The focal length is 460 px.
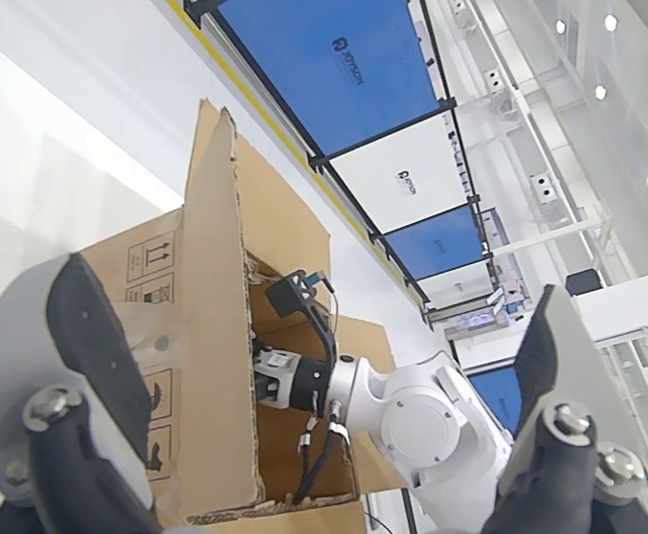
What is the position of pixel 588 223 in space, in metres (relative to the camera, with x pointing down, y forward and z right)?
(-0.575, 6.044, 3.497)

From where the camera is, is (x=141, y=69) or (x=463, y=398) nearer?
(x=463, y=398)

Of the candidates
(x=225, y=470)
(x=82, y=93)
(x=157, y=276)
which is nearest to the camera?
(x=225, y=470)

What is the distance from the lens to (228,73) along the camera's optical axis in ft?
8.433

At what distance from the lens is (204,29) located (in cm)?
244.0

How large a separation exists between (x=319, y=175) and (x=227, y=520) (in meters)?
3.404

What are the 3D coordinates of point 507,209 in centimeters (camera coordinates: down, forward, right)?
(-78.4, 622.2, 249.3)

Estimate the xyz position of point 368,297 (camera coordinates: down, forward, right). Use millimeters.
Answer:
(254, 3870, 376)

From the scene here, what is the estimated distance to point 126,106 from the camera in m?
1.639

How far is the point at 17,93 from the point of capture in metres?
0.447

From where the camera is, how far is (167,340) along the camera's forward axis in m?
0.307

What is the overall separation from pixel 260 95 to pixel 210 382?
2913mm

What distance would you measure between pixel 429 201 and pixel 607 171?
355.5 cm

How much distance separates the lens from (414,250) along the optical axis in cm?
482.6

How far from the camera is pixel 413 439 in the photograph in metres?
0.435

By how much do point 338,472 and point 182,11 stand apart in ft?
7.926

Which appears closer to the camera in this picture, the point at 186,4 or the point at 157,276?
the point at 157,276

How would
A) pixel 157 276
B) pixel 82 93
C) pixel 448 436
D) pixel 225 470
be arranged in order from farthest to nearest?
1. pixel 82 93
2. pixel 448 436
3. pixel 157 276
4. pixel 225 470

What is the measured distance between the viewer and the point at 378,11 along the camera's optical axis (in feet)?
8.135

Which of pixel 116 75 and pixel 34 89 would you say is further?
pixel 116 75

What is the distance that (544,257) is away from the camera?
20.469ft

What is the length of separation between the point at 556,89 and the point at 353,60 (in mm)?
4917

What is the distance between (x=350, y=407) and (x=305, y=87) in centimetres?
274.6
